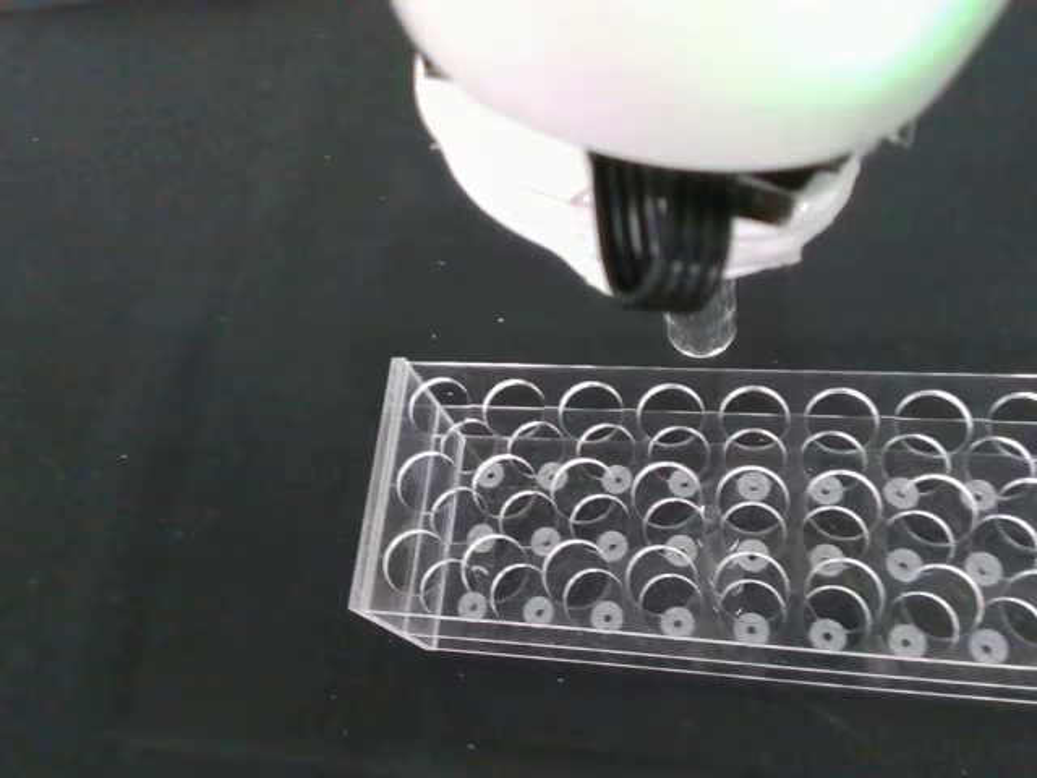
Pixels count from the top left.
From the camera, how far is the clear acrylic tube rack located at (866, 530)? 12.9 inches
